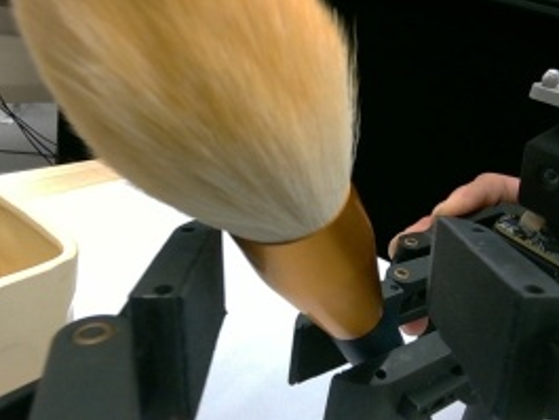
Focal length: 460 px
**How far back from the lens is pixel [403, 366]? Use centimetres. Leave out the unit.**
11.3

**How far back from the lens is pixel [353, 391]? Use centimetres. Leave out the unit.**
10.8

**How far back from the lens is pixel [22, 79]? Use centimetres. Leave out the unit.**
161.4

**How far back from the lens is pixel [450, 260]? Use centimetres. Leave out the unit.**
8.8

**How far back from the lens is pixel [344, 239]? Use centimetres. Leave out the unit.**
8.1

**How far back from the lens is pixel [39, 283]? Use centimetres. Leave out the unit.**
18.3

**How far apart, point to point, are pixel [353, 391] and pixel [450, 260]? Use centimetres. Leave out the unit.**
4.2

